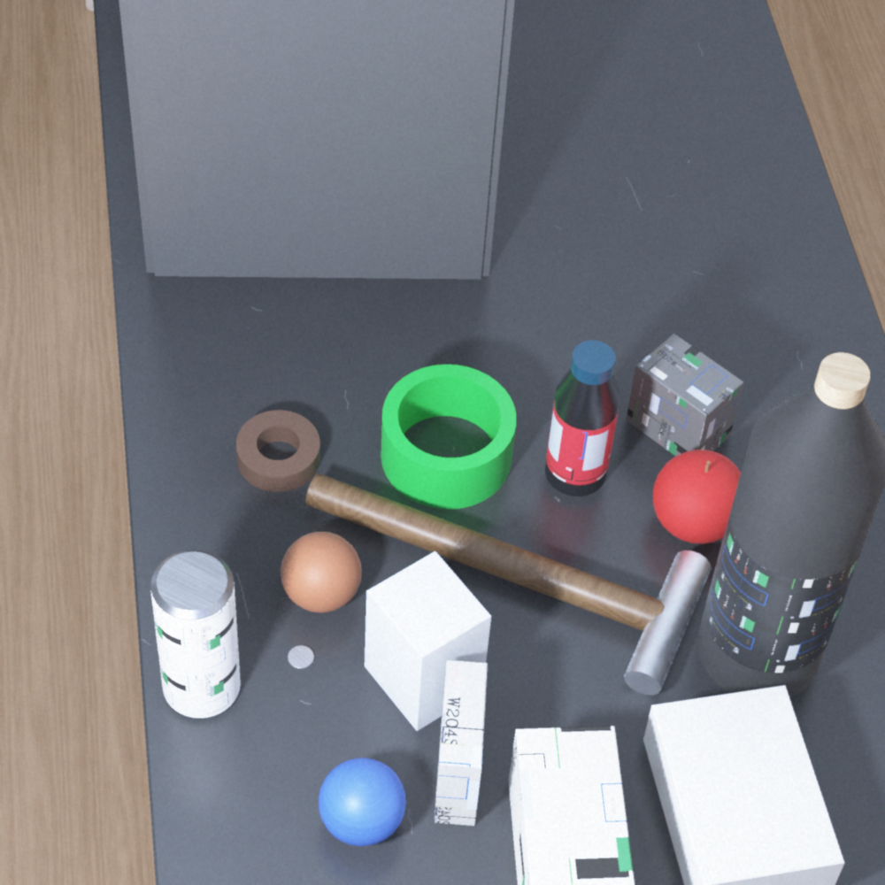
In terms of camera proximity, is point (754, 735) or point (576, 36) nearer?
point (754, 735)

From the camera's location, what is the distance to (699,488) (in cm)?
150.1

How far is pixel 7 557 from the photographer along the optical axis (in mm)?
2604

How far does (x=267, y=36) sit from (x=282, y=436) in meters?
0.298

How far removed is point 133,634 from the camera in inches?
100.19

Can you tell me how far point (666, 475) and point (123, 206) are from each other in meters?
0.518

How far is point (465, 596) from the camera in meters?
1.394

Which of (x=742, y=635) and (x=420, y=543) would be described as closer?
(x=742, y=635)

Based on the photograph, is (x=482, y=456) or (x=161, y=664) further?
(x=482, y=456)

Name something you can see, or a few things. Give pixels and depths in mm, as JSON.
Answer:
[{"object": "hammer", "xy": [538, 573], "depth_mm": 1496}]

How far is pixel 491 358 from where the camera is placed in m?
1.644

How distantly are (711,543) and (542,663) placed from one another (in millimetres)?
166

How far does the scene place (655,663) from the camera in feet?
4.767

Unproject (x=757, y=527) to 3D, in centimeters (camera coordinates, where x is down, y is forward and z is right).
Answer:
(5.4, 132.7, 19.8)

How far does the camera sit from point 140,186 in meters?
1.603

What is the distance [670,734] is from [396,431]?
12.12 inches

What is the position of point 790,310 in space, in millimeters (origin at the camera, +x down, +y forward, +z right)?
(-106, 1688, 279)

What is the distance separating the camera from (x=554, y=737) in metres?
1.362
